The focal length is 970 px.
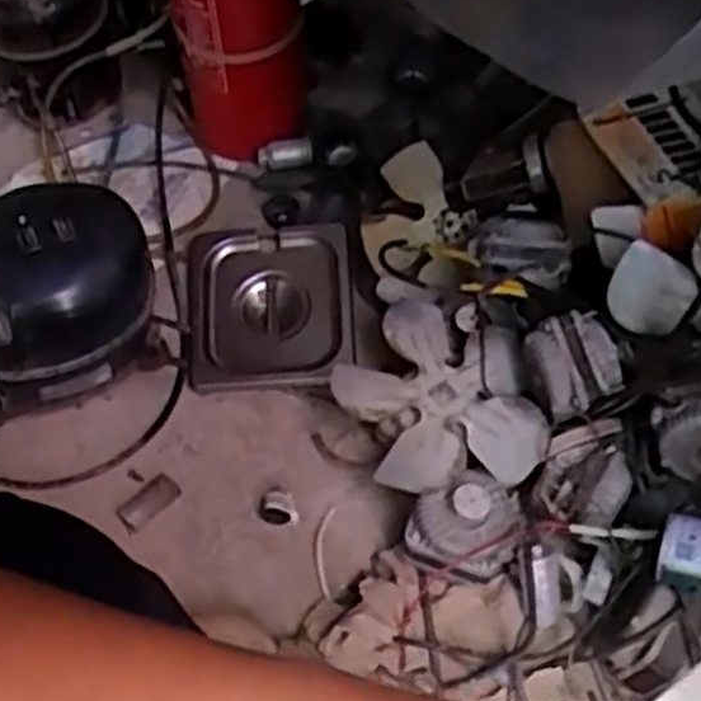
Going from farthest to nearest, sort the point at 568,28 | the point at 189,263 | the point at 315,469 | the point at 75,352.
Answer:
the point at 189,263, the point at 315,469, the point at 75,352, the point at 568,28

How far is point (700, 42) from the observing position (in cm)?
43.1

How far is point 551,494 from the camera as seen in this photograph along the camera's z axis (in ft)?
2.562

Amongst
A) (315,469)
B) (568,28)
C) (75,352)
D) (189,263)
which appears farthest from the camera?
(189,263)

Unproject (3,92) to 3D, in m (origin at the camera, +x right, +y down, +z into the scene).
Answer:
(-0.346, -0.257, 0.962)

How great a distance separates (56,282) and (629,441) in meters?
0.463

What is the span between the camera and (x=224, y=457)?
855 mm

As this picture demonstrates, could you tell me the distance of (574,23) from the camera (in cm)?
55.0

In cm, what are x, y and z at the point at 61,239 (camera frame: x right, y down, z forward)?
(-22.3, -8.6, 73.9)

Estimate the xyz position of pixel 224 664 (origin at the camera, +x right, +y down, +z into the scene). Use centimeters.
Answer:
(-3.7, 9.2, 27.8)

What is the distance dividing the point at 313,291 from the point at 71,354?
26.1cm

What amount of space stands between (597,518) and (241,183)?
494mm

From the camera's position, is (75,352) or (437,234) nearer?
(75,352)

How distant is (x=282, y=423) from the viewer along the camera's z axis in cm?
86.8

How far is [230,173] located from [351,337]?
0.816ft

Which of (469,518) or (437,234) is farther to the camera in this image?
(437,234)

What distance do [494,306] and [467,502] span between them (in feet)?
0.616

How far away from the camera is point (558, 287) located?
84.2 cm

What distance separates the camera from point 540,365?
31.31 inches

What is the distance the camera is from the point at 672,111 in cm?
80.4

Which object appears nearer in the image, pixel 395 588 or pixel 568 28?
pixel 568 28

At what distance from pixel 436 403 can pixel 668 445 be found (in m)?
0.180

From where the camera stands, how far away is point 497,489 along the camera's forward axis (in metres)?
0.780
